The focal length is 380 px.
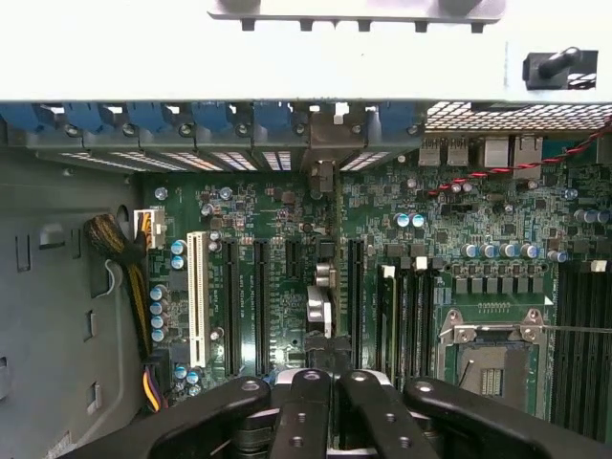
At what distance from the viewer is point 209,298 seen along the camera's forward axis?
9.80 inches

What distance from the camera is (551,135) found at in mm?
216

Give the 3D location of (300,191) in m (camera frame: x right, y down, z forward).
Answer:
(-0.003, -0.028, 0.246)

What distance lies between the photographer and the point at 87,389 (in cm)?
18.8

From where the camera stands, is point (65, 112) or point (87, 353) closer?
point (65, 112)

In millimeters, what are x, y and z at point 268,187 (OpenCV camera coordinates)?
(-24, -30, 245)

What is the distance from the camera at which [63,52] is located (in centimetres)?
9.2

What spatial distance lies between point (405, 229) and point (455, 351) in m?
0.09

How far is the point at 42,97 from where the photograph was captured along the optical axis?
9.4 cm

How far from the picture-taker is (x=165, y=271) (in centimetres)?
24.6

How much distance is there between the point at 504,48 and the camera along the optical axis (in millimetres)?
95

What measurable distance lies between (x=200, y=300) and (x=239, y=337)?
0.123 ft

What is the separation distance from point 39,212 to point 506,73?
0.17m

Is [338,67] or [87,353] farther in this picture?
[87,353]

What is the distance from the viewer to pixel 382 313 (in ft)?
0.82

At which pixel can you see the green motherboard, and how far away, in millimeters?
[478, 219], 250 millimeters

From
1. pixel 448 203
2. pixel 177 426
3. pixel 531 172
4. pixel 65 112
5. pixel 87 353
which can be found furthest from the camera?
pixel 448 203

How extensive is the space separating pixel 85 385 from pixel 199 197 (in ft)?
0.40
